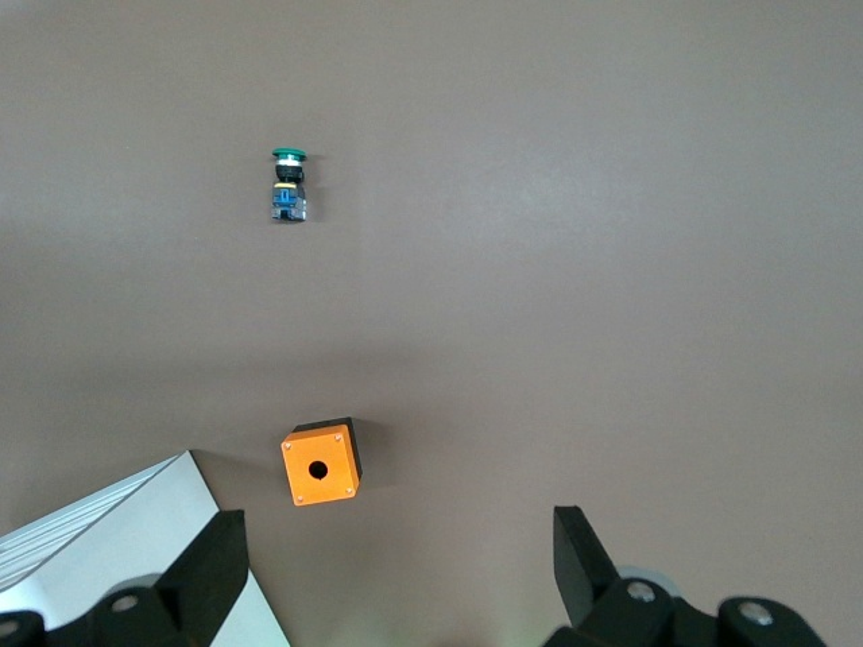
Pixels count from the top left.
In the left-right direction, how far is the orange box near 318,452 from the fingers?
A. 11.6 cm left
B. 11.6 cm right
A. 11.6 cm left
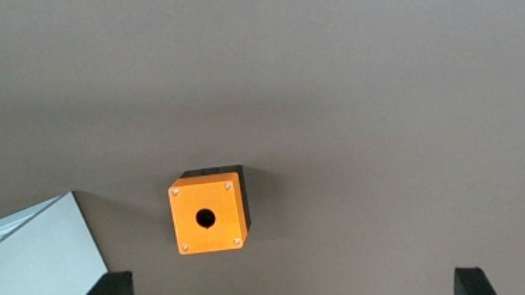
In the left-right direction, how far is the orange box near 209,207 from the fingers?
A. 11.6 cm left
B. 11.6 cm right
A. 11.6 cm left
